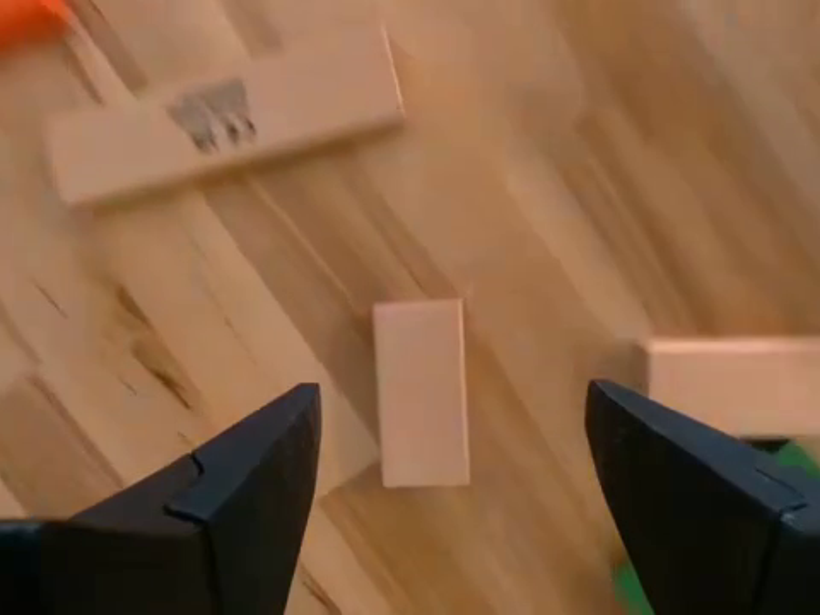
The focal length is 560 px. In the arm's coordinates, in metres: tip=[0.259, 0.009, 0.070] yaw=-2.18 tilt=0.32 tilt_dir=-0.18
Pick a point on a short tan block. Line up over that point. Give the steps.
Short tan block: pixel (422, 392)
Where the gripper would land: (468, 345)
Gap right in the picture ≈ -0.016 m
Gap up in the picture ≈ -0.016 m
Picture right, in the arm's axes = (cos(yaw), sin(yaw)) = (cos(-2.18), sin(-2.18)) = (-0.572, -0.820)
Picture up, in the arm's axes = (-sin(yaw), cos(yaw)) = (0.820, -0.572)
Move = gap right × picture right + gap up × picture up = -0.016 × (-0.572, -0.820) + (-0.016) × (0.820, -0.572) = (-0.004, 0.022) m
New position = tip + move = (0.259, 0.009) + (-0.004, 0.022) = (0.255, 0.031) m
Distance to move = √((-0.004)² + 0.022²) = 0.022 m
Lined up before moving (within 0.02 m)? 0.022 ≥ 0.02, so no
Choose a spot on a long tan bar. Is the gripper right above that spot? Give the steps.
Long tan bar: pixel (222, 117)
Where the gripper would land: (468, 345)
Gap right in the picture ≈ -0.085 m
Gap up in the picture ≈ 0.078 m
Picture right, in the arm's axes = (cos(yaw), sin(yaw)) = (cos(-2.18), sin(-2.18)) = (-0.572, -0.820)
Picture up, in the arm's axes = (-sin(yaw), cos(yaw)) = (0.820, -0.572)
Move = gap right × picture right + gap up × picture up = -0.085 × (-0.572, -0.820) + 0.078 × (0.820, -0.572) = (0.113, 0.025) m
New position = tip + move = (0.259, 0.009) + (0.113, 0.025) = (0.372, 0.034) m
Distance to move = √(0.113² + 0.025²) = 0.116 m
Lined up (within 0.02 m)? 0.116 ≥ 0.02, so no
